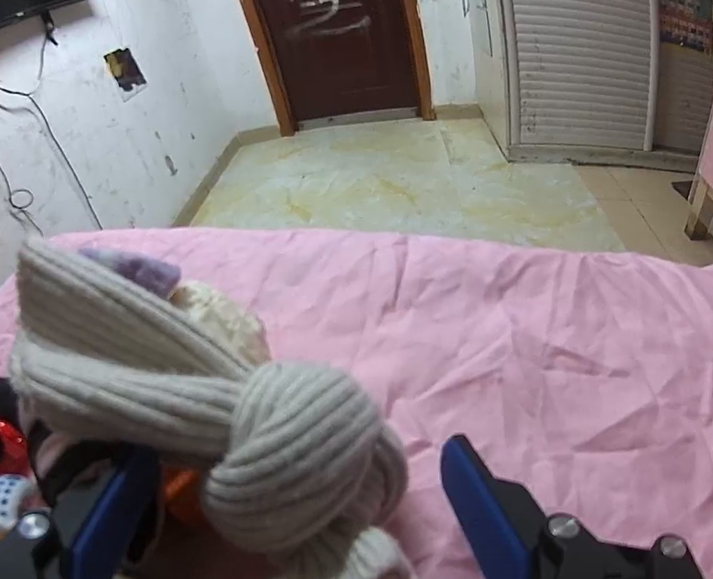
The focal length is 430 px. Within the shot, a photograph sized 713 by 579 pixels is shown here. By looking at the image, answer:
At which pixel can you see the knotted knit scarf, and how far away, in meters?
(223, 424), 0.092 meters

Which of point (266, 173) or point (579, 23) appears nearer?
point (579, 23)

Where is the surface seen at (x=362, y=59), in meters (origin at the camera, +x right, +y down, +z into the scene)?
(0.073, -1.302, 2.156)

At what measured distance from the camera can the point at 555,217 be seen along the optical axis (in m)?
1.49

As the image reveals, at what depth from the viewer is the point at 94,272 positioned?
9.4cm

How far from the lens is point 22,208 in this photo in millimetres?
916

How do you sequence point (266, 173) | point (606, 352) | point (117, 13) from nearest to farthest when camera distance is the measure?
point (606, 352) → point (117, 13) → point (266, 173)

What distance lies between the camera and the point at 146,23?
152.2 centimetres

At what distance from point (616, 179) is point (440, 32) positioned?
3.849ft

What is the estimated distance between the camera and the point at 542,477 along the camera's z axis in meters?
0.12

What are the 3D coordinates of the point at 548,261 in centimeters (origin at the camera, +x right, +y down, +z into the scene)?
(9.5, -1.6, 19.7)

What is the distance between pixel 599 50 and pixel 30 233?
86.63 inches

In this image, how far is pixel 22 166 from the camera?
908 mm

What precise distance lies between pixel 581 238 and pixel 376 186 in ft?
2.87

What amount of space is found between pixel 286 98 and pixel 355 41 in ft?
1.77

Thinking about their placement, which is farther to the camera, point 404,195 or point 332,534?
point 404,195

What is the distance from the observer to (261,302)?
209mm

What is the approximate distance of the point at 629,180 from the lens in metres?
1.63
